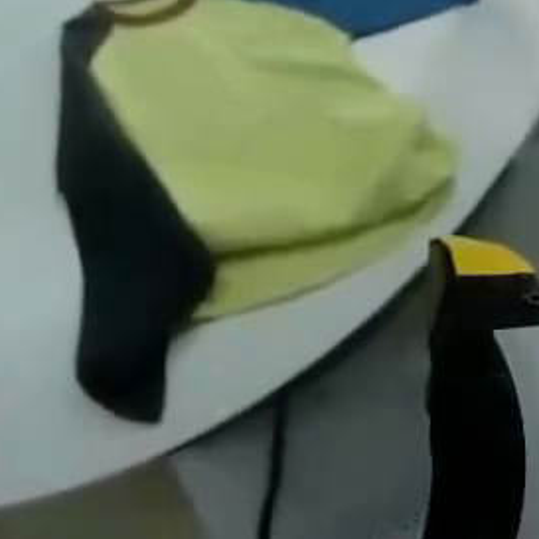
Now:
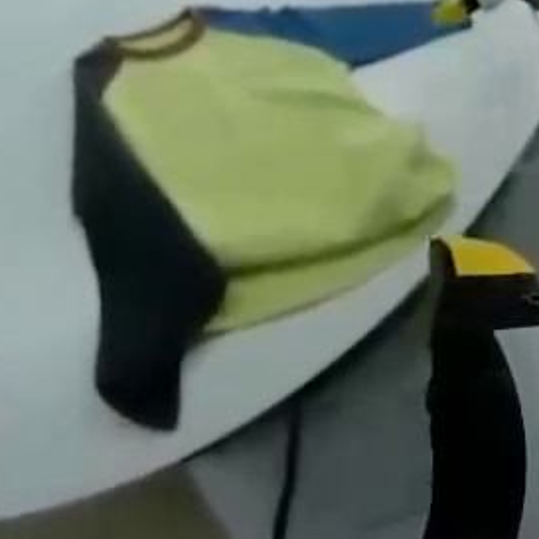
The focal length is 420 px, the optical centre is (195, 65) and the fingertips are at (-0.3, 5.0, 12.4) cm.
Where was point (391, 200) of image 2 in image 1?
[392, 182]
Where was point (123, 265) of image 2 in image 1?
[109, 246]
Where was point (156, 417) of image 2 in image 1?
[140, 409]
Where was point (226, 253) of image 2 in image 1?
[215, 236]
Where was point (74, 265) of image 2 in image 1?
[58, 244]
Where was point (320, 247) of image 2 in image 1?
[316, 231]
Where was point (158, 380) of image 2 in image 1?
[143, 370]
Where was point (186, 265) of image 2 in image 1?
[174, 247]
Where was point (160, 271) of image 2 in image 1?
[147, 254]
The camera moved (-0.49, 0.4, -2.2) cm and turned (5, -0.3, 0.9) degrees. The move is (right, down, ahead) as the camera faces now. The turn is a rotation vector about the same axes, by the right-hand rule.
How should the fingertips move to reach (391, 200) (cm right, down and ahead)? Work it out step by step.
Same point in image 1: (392, 182)
Lens distortion: too large to triangulate
Depth: about 30.8 cm
Right of the camera: about 16.3 cm
Down from the camera: about 11.2 cm
From the fingertips = (right, down, depth) - fingertips = (16.3, 11.2, 30.8) - (-0.3, 5.0, 12.4) = (16.6, 6.2, 18.4) cm
Would the fingertips close on that exact spot? no
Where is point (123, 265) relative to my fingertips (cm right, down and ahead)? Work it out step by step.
Same point in image 1: (109, 246)
Lens distortion: too large to triangulate
Depth: about 28.2 cm
Right of the camera: about -5.3 cm
Down from the camera: about 14.8 cm
From the fingertips = (right, down, depth) - fingertips = (-5.3, 14.8, 28.2) - (-0.3, 5.0, 12.4) = (-5.0, 9.8, 15.8) cm
Would the fingertips close on that exact spot? no
